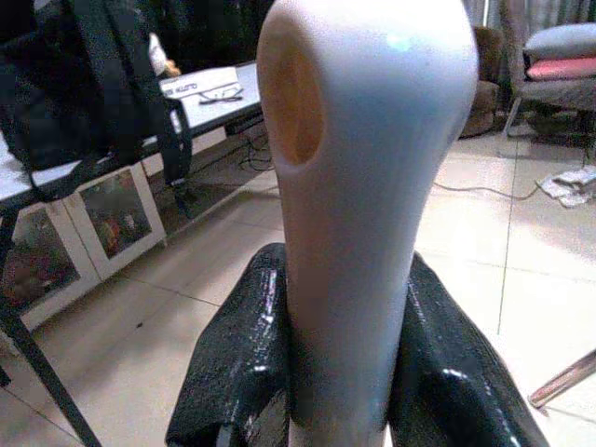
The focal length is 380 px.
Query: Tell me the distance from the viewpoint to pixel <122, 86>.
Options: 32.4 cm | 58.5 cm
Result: 58.5 cm
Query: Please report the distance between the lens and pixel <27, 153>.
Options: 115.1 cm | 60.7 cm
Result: 60.7 cm
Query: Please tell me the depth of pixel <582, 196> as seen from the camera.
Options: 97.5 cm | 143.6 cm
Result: 143.6 cm
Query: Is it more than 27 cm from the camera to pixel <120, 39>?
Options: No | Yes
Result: Yes
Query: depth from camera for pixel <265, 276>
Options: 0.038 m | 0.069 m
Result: 0.069 m
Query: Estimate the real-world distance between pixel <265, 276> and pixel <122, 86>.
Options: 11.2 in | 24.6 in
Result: 24.6 in
